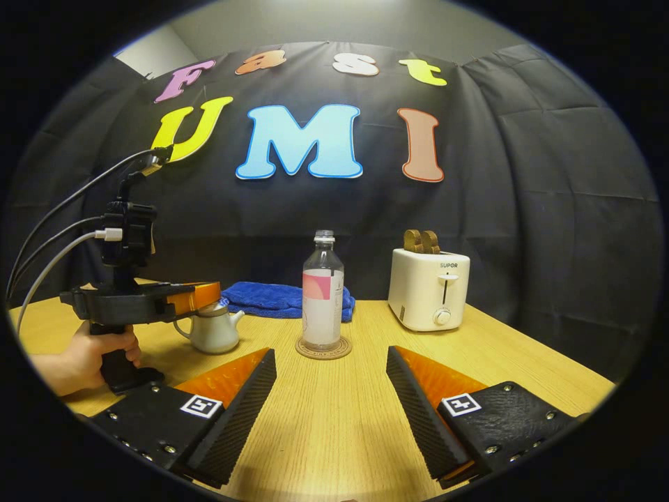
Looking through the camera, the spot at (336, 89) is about 50 centimeters away.
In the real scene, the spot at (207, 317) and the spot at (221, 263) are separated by 31 centimeters, point to point.
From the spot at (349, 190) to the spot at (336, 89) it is 39 centimeters.
